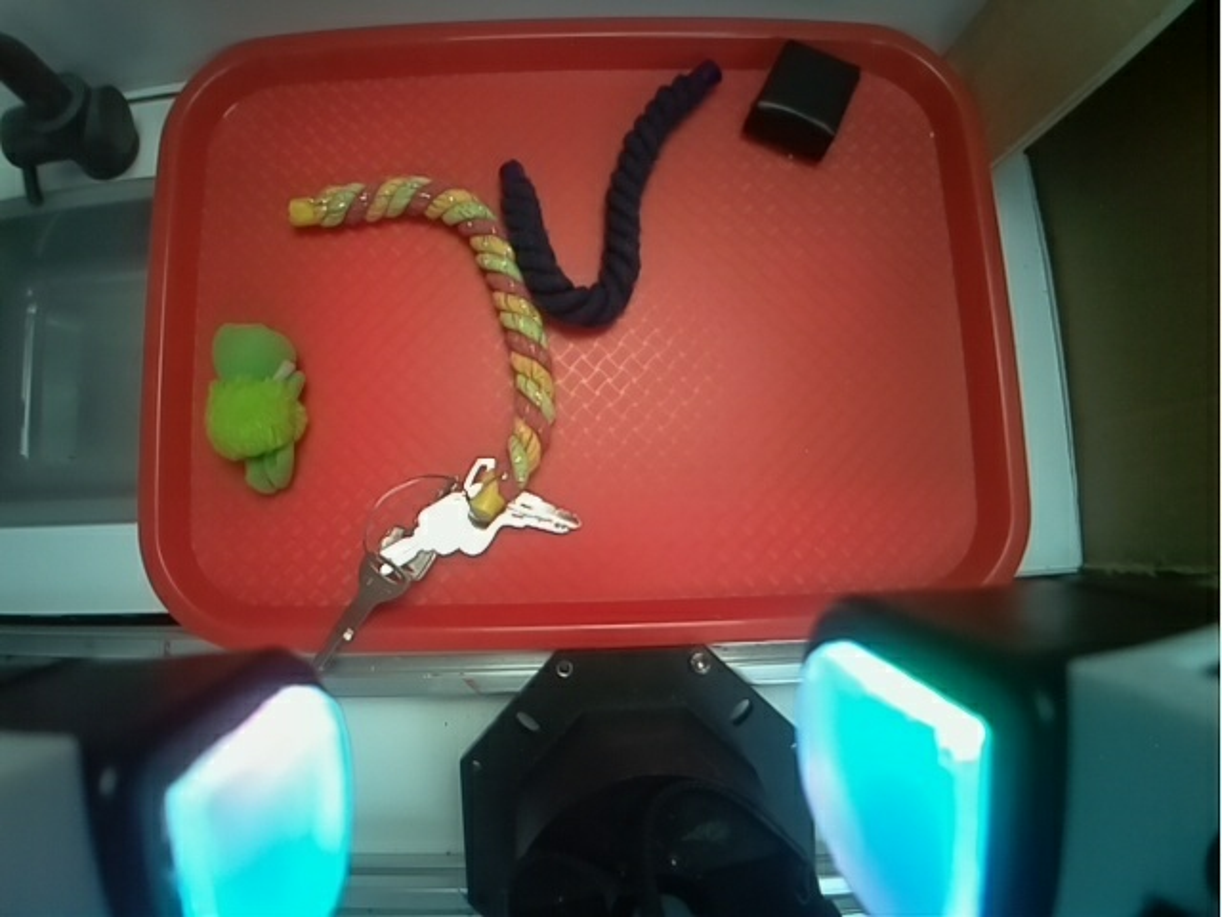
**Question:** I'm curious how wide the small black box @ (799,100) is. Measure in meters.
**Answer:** ~0.043 m.

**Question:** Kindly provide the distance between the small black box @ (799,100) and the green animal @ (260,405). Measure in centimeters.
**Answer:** ~29.9 cm.

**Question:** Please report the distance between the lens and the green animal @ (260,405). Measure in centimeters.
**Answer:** ~28.7 cm.

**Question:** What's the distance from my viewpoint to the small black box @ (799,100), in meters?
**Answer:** ~0.301 m.

